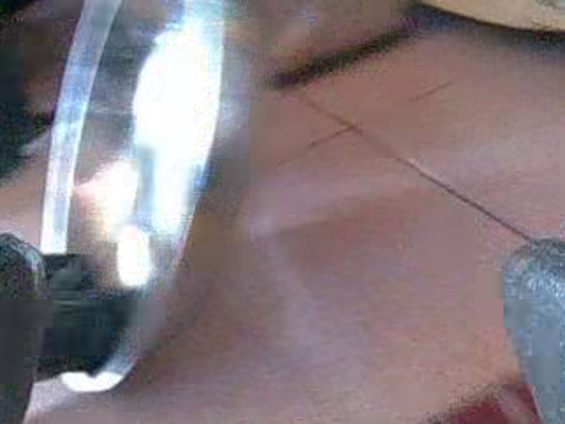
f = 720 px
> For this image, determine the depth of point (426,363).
approx. 21.8cm
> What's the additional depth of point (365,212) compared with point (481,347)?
approx. 8.0cm
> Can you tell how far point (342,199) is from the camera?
approx. 31.2cm
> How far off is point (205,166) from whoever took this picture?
approx. 17.6cm
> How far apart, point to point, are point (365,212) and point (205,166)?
approx. 13.5cm
